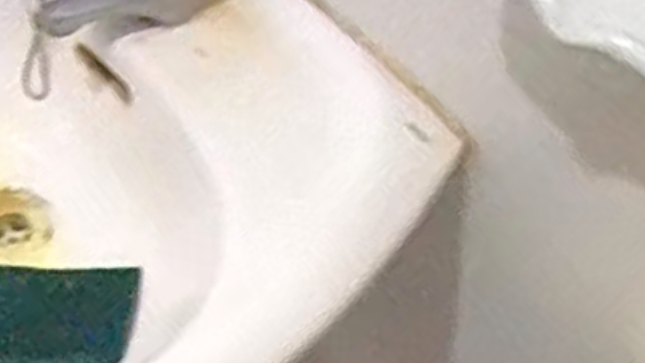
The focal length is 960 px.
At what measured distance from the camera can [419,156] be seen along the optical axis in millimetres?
549

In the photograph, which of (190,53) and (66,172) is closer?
(190,53)

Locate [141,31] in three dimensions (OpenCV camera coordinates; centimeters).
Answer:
(-11.0, -9.2, 57.9)

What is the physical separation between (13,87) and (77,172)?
78 millimetres

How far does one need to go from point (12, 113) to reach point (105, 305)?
0.538 ft

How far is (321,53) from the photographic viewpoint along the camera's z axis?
1.955 ft

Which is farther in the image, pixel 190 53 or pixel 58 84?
pixel 58 84

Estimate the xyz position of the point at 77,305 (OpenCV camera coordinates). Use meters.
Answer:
(-0.152, 0.078, 0.586)

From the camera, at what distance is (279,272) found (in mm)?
502

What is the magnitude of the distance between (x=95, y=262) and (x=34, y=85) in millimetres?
136

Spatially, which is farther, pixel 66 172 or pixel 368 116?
pixel 66 172

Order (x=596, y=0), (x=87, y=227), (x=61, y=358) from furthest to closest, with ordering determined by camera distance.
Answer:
(x=87, y=227) > (x=61, y=358) > (x=596, y=0)

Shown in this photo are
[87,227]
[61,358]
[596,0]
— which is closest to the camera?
[596,0]

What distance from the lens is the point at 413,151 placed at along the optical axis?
1.807 ft

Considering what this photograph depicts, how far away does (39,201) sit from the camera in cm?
64.8

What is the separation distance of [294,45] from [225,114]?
67 mm

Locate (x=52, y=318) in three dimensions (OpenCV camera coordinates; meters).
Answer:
(-0.167, 0.086, 0.580)

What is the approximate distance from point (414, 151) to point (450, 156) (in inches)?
0.82

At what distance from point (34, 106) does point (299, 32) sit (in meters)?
0.198

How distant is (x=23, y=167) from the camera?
64.8 cm

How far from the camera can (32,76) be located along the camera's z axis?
0.652 m

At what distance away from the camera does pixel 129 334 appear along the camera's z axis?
56.4cm

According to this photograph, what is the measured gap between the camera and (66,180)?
0.643m
